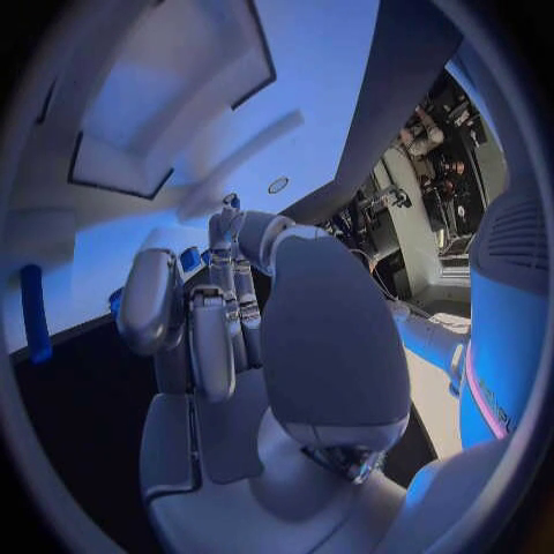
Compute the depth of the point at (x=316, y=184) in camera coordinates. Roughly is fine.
The depth is 21 cm.
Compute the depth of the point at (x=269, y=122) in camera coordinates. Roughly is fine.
The depth is 8 cm.
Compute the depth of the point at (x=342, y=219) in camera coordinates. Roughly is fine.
The depth is 61 cm.
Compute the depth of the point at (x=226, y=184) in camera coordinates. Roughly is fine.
The depth is 10 cm.
